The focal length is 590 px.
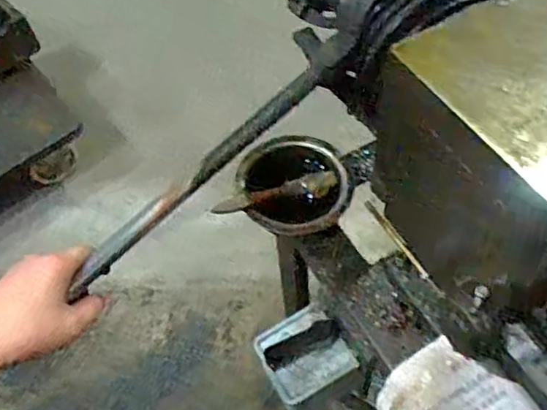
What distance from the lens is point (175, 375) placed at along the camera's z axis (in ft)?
4.574

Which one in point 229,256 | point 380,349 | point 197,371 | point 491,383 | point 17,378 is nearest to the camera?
point 491,383

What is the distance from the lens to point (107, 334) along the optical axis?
52.47 inches

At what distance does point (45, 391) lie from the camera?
4.081ft

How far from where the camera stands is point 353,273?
2.244ft

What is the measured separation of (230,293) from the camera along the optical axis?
4.964 feet

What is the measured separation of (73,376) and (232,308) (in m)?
0.394

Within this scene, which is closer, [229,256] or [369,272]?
[369,272]

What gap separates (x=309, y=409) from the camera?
125.8 cm

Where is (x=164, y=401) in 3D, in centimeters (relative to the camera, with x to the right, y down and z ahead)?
(-25.2, 45.5, 136.5)

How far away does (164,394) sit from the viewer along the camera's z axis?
4.485 ft

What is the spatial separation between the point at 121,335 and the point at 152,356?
0.090 meters

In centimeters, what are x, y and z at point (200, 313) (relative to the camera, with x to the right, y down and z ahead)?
(-18.8, 27.7, 149.8)

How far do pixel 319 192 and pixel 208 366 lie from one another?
838 mm

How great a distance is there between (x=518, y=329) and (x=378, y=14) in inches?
11.75

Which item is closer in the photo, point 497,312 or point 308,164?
point 497,312

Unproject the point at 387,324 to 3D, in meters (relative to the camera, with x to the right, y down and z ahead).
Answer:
(0.123, 0.129, 0.642)

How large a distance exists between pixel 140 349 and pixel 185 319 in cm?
14.6

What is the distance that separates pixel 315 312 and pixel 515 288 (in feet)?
0.892

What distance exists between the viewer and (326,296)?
2.294 feet

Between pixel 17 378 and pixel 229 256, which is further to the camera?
pixel 229 256

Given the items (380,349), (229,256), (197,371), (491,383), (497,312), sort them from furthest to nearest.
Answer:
(229,256) > (197,371) > (380,349) > (491,383) > (497,312)

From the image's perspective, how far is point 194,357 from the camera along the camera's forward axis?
1.411 m
